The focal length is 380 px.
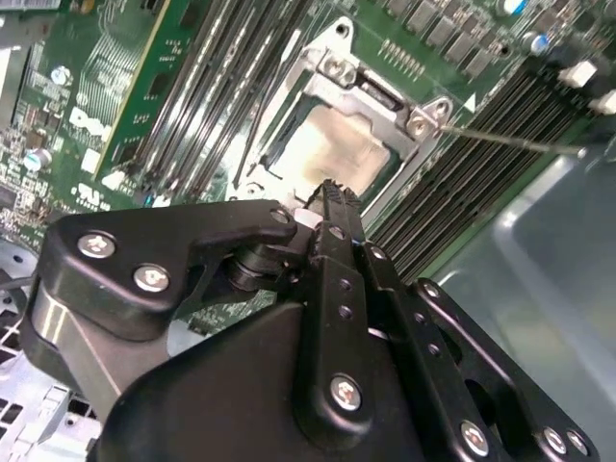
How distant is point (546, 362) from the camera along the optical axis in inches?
5.55

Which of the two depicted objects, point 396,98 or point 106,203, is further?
point 106,203

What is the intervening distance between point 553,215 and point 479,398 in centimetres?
11.7

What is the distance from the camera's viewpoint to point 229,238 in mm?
94

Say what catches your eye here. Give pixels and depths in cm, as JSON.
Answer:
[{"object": "cpu cover", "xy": [382, 102], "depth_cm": 16.6}]

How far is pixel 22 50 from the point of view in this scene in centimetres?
15.9

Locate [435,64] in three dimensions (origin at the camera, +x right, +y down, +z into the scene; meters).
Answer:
(0.055, -0.070, 0.162)

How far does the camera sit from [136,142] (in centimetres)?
16.7

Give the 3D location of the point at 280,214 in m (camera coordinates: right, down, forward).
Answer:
(-0.008, -0.005, 0.118)

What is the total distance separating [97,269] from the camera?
0.065 metres

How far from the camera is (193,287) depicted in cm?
9.3

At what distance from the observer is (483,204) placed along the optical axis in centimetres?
19.3

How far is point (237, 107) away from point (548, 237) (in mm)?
151

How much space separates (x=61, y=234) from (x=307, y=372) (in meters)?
0.050

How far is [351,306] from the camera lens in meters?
0.086

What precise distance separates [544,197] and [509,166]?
0.078 feet

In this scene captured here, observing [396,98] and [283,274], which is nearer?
[283,274]
